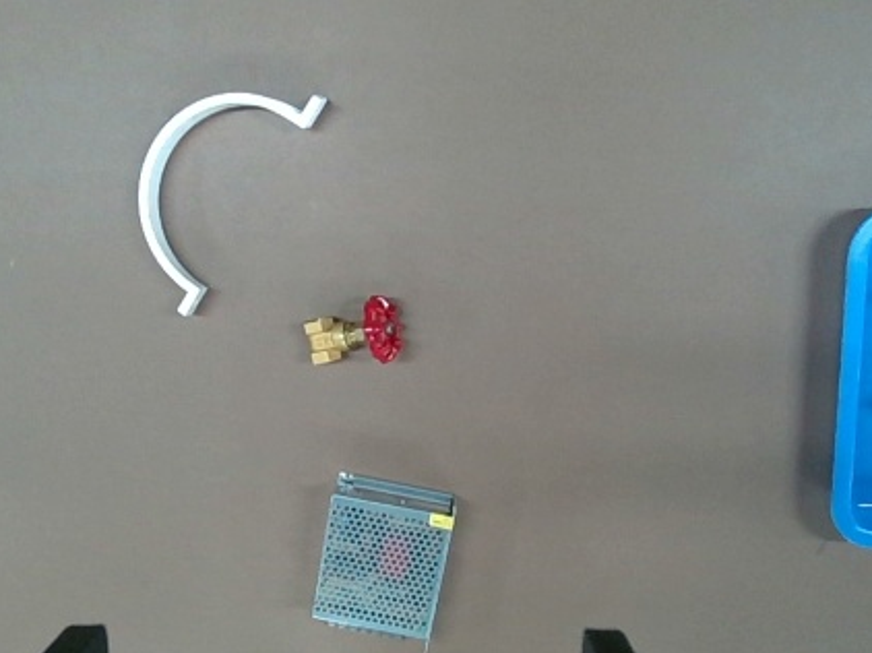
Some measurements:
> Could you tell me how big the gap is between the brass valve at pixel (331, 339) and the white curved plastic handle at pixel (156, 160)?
7.9 centimeters.
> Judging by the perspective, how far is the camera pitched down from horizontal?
82 deg.
